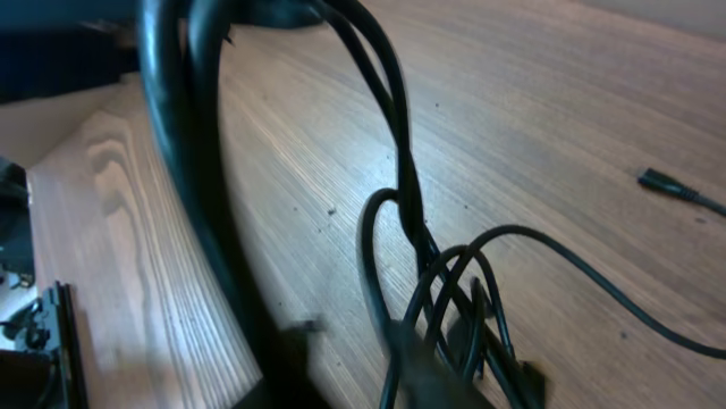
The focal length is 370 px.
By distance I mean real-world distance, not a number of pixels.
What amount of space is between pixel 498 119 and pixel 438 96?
8.2 centimetres

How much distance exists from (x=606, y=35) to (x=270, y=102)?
1.424 feet

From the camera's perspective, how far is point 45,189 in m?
0.696

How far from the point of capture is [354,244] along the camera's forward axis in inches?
15.19

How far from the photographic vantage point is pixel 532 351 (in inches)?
11.16

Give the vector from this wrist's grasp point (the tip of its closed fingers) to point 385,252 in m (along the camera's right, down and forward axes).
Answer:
(0.026, 0.014, 0.274)

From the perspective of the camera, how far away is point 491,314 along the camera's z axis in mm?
306

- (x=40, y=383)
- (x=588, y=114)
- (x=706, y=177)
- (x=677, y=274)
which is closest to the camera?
(x=677, y=274)

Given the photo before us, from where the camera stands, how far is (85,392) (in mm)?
428

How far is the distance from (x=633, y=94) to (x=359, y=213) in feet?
0.962

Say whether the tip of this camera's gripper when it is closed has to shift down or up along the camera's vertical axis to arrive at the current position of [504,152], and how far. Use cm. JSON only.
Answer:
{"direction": "up", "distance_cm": 8.7}

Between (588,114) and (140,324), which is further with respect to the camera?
(140,324)

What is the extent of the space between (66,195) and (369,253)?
613 millimetres

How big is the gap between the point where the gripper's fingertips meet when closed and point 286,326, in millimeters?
300

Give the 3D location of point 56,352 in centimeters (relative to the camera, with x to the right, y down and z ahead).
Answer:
(-36.6, 18.0, 44.0)

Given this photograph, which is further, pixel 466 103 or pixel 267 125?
pixel 267 125

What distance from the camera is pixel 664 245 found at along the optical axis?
0.930ft

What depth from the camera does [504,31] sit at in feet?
1.476

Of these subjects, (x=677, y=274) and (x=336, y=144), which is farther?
(x=336, y=144)

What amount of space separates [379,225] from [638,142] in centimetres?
24.9

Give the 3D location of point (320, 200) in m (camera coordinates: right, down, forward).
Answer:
(-0.045, -0.004, 0.432)

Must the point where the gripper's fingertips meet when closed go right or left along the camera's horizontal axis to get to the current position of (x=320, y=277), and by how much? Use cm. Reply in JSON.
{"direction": "left", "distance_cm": 4.0}

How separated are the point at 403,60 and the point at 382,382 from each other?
0.389 m

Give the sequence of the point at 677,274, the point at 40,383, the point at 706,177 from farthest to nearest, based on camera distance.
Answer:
1. the point at 40,383
2. the point at 706,177
3. the point at 677,274

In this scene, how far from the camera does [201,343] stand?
1.311ft

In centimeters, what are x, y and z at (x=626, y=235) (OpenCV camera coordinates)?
(21.8, 2.6, 29.6)

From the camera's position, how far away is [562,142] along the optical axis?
35.4cm
